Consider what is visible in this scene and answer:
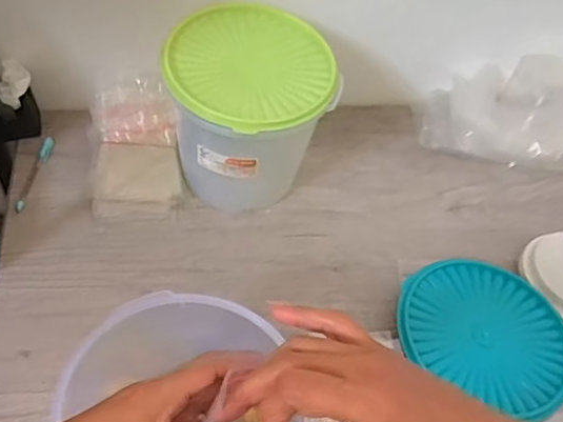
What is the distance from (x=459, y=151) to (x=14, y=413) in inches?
27.34

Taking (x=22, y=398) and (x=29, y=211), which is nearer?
(x=22, y=398)

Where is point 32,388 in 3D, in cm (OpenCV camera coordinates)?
(-28.2, 20.2, 64.0)

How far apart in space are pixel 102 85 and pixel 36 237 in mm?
231

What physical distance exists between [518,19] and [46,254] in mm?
745

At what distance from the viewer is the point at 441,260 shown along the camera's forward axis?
778mm

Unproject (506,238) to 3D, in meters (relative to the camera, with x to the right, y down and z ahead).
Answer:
(0.307, 0.038, 0.837)

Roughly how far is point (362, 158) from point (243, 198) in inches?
7.92

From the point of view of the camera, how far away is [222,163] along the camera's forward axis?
72.6 cm

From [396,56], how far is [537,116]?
0.759 feet

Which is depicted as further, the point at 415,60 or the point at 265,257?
the point at 415,60

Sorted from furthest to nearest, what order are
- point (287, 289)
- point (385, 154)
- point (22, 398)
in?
point (385, 154)
point (287, 289)
point (22, 398)

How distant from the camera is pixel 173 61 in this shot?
26.99 inches

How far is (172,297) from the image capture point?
534mm

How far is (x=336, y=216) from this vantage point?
2.717 feet

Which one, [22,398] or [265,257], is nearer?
[22,398]

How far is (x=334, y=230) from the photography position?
2.676 feet

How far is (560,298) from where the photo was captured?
0.765 meters

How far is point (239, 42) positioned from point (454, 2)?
14.75 inches

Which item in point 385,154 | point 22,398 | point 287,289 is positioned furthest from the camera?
point 385,154

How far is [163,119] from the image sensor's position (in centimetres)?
81.1

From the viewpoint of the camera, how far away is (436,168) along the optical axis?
2.999ft

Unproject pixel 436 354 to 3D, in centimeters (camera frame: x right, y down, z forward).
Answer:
(17.9, 16.7, 69.9)
